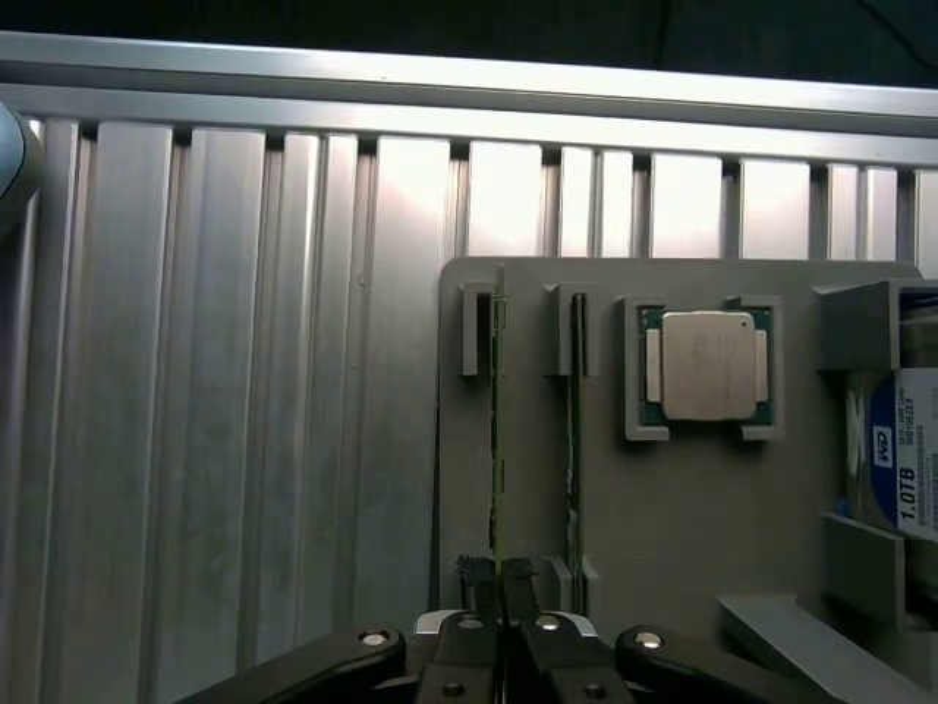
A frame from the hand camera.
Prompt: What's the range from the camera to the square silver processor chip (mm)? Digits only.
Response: 228

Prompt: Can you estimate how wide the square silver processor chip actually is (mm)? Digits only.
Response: 39

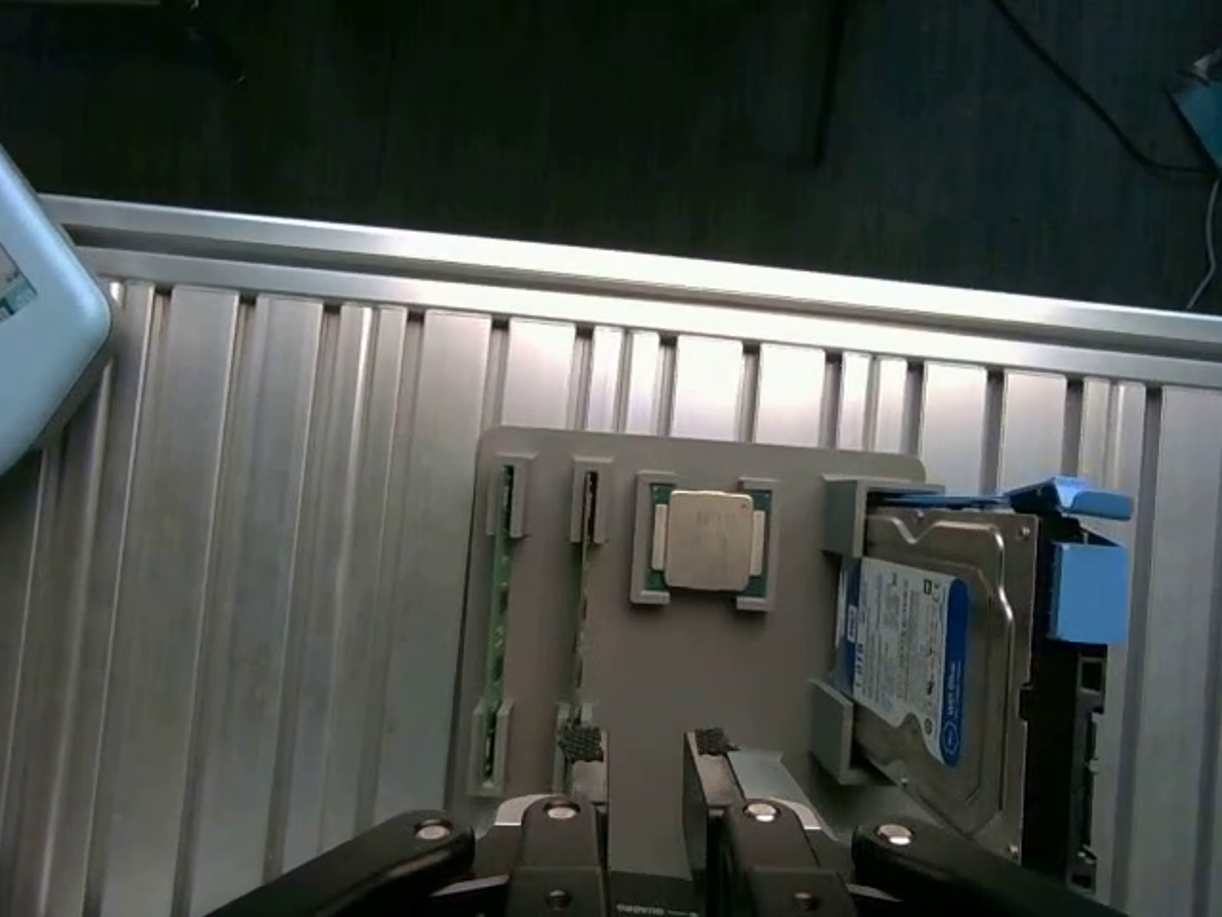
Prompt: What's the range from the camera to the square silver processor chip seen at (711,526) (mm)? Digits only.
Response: 332

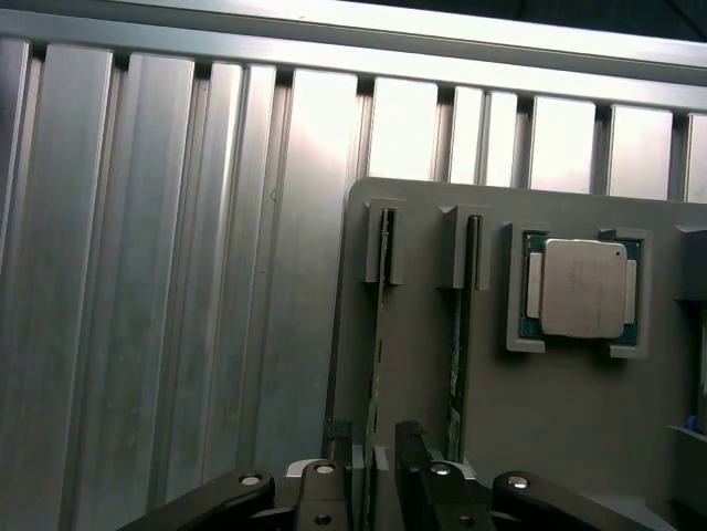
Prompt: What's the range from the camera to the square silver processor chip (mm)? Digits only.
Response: 189

